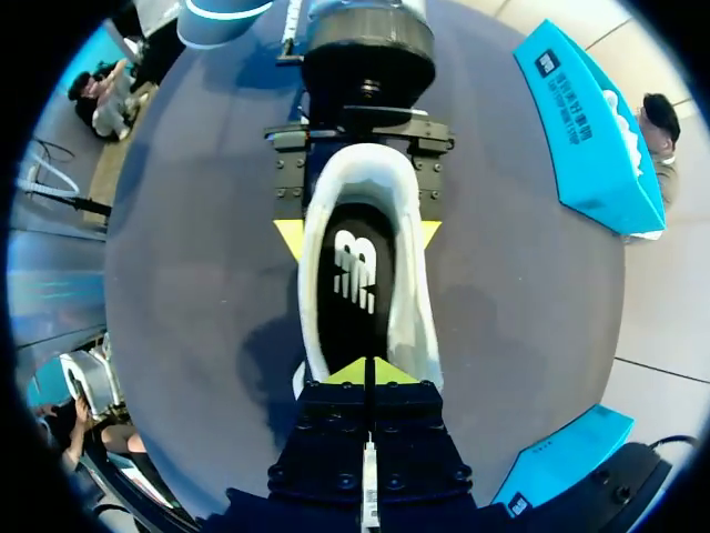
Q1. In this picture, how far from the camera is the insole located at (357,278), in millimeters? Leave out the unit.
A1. 170

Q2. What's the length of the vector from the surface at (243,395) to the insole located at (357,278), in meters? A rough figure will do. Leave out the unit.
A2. 0.17

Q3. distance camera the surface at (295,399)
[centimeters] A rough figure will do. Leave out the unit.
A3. 20

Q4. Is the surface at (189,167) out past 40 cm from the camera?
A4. no

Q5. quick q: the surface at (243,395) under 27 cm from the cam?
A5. yes

